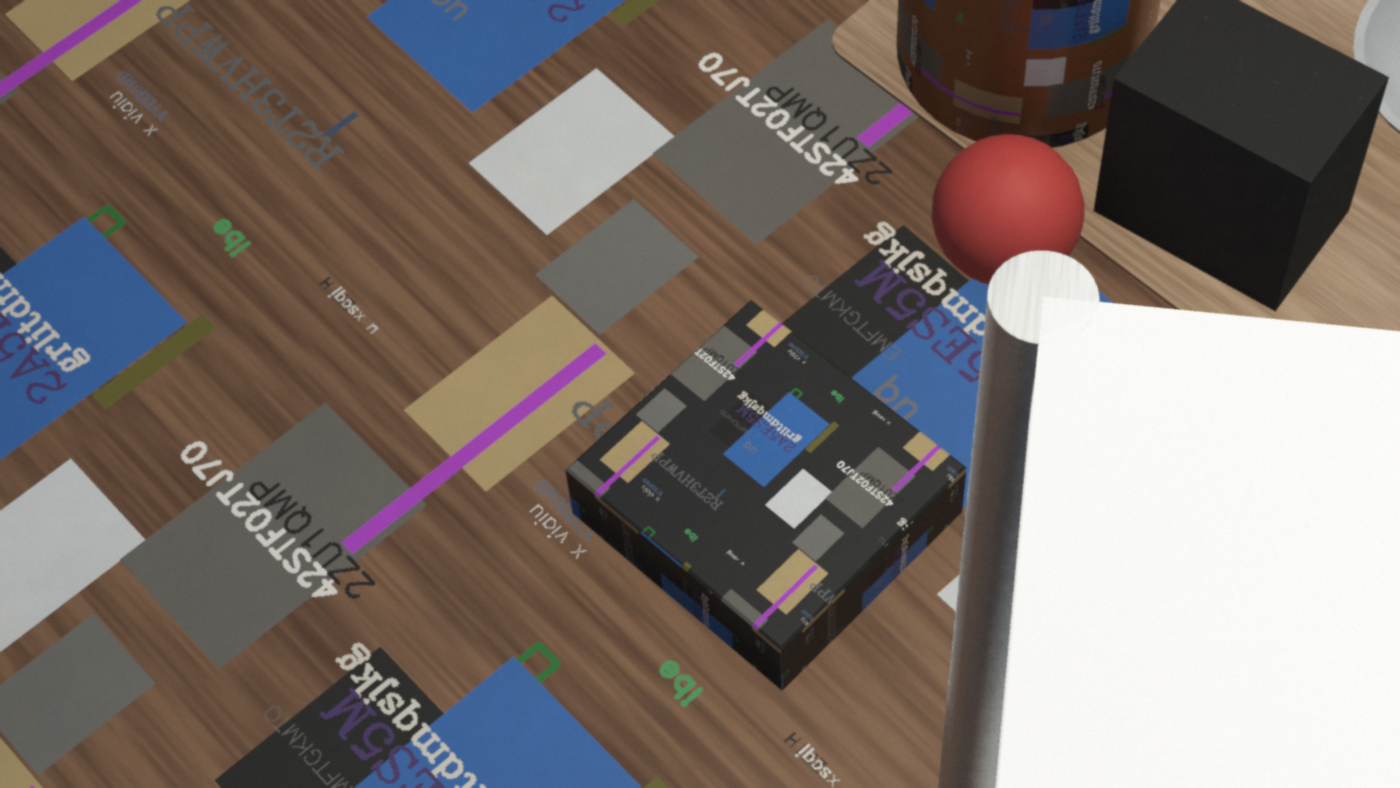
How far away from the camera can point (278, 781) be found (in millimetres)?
738

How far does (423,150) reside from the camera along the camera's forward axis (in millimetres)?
844

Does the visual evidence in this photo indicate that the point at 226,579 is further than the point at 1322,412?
Yes

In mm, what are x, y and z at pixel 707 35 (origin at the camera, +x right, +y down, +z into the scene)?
(2, -114, 863)

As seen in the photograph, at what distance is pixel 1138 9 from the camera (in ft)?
2.581

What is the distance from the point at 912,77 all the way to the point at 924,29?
30mm

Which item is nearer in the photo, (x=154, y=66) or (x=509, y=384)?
(x=509, y=384)

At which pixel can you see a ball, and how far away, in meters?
[1005, 204], 0.773 meters

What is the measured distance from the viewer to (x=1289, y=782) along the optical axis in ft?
1.306

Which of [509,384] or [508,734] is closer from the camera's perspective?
[508,734]

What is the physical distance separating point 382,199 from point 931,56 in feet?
0.572

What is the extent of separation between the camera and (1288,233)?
0.768 m

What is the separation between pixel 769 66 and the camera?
856mm

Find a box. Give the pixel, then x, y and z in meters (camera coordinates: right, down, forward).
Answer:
(766, 492), at (0.018, 0.027, 0.747)

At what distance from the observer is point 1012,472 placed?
47.6cm

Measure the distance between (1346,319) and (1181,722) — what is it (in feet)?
1.374

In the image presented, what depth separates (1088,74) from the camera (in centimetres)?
79.9

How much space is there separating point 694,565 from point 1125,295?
0.166m

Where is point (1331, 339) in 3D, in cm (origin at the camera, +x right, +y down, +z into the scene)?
(10.2, -0.9, 43.6)
